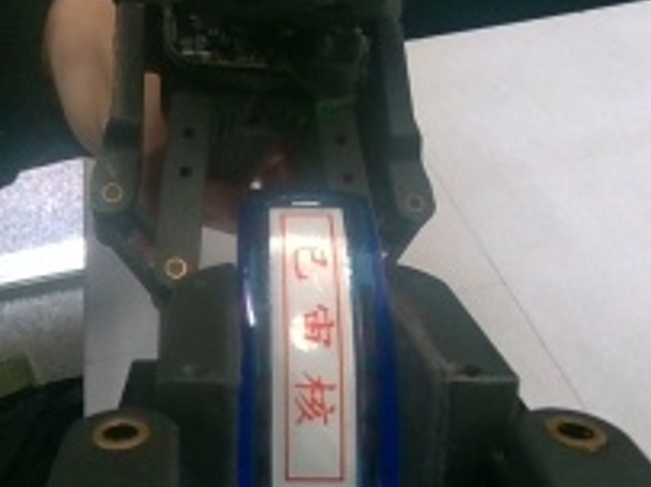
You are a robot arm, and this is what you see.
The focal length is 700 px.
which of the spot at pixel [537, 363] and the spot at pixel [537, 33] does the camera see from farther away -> The spot at pixel [537, 33].
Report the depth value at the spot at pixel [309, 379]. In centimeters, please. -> 8.5 centimetres.
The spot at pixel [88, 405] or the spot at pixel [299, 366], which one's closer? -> The spot at pixel [299, 366].
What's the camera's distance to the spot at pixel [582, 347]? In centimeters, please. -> 31.1 centimetres.
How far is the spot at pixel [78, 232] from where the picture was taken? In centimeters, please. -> 144.6 centimetres.
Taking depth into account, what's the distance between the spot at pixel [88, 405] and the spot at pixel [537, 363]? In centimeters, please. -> 19.3 centimetres.
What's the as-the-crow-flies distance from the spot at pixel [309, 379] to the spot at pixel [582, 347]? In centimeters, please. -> 25.3 centimetres.
